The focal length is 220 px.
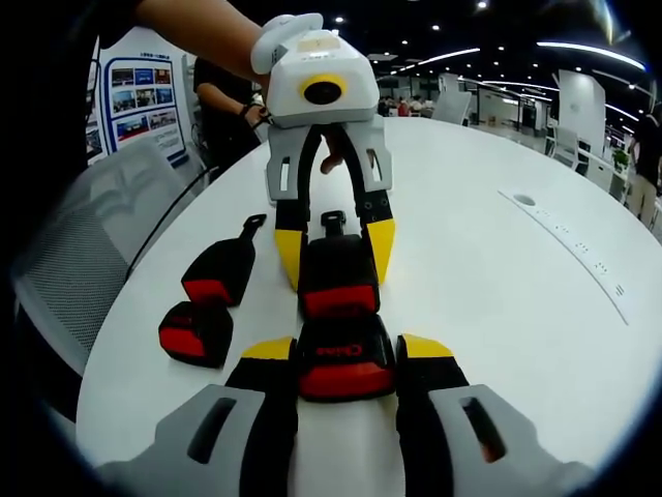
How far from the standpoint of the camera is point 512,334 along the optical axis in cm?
10.5

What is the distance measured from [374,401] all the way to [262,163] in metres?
0.63

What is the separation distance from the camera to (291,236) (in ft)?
0.51

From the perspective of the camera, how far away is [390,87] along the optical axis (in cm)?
527.2

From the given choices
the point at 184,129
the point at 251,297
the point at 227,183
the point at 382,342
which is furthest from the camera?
the point at 184,129

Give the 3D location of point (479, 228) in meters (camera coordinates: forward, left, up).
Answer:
(0.209, -0.160, 0.017)

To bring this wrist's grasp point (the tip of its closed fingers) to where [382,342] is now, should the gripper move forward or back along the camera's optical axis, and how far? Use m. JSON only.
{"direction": "back", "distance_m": 0.022}

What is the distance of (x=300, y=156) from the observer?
0.15 metres

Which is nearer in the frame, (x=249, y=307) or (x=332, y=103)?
(x=332, y=103)

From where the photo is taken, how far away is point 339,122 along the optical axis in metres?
0.15

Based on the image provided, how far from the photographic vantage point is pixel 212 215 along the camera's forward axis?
32.1 centimetres

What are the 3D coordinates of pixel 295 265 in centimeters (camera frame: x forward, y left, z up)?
(15.8, 3.1, -1.6)

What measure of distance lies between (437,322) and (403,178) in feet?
0.91

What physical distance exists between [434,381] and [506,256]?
0.17 m

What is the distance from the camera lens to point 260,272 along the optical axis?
0.19m

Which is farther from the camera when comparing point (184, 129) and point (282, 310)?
point (184, 129)

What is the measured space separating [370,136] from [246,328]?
170 millimetres

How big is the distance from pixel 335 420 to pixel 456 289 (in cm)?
12.6

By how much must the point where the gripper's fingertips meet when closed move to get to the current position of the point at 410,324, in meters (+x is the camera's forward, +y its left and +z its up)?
(0.007, -0.044, 0.008)

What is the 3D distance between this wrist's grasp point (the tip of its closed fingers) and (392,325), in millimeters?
34

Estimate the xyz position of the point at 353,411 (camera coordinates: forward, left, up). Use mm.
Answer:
(91, -8, -89)

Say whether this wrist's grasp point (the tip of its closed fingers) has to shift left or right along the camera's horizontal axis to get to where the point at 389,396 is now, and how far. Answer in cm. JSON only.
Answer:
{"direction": "right", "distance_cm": 2.4}

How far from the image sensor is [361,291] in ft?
0.41

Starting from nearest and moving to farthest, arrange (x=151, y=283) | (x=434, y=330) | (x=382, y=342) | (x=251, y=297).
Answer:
(x=382, y=342)
(x=434, y=330)
(x=251, y=297)
(x=151, y=283)

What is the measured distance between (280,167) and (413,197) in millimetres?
198

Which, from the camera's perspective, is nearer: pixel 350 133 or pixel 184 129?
pixel 350 133

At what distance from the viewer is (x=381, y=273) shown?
0.525ft
